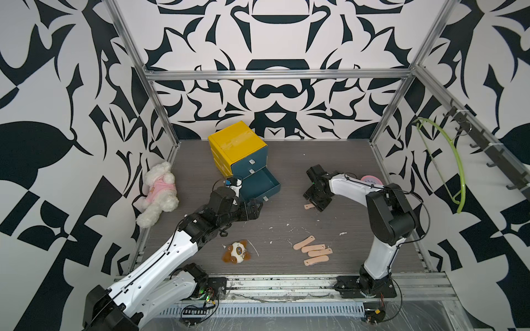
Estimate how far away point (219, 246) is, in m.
0.85
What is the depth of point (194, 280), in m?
0.63
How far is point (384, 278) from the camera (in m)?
0.65
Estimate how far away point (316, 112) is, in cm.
112.6
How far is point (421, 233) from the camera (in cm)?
90.3
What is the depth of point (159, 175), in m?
0.96
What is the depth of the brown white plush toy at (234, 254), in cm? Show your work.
Endpoints: (222, 258), (245, 249)
True span ≈ 10.0 cm
Span in pixels = sqrt((245 - 222)^2 + (258 - 249)^2) = 25 px
Focal length ≈ 210 px
Depth = focal length * true span / span in pixels = 210 * 10.0 / 25 = 84.0 cm
